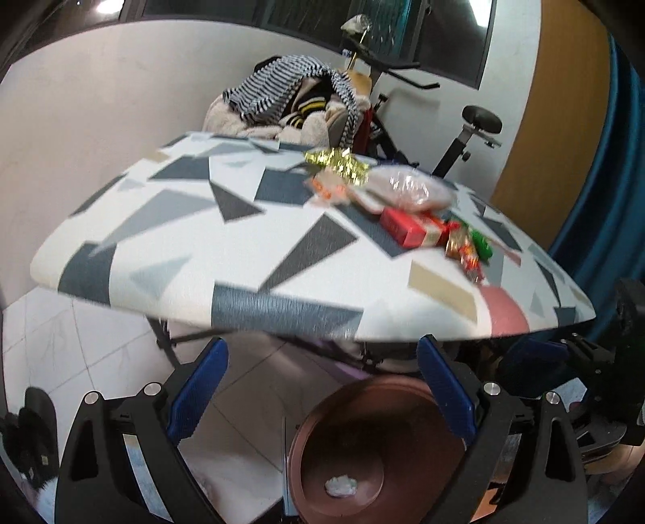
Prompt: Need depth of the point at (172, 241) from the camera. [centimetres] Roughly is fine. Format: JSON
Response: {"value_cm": 21}

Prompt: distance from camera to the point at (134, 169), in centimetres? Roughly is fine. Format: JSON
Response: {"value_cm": 33}

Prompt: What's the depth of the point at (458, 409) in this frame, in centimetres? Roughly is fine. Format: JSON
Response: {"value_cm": 7}

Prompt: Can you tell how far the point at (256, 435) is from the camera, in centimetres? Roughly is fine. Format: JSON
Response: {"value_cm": 49}

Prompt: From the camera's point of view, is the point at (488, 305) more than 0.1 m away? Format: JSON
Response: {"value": true}

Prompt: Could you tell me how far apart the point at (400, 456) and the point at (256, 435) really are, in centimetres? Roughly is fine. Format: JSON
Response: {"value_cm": 34}

